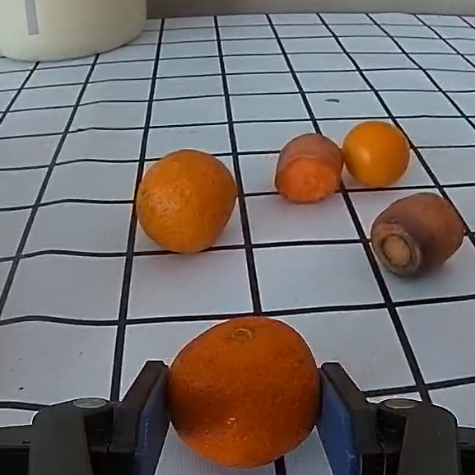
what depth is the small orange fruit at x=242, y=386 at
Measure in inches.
about 5.1in
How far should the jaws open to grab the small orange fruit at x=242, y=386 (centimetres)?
about 3.5cm
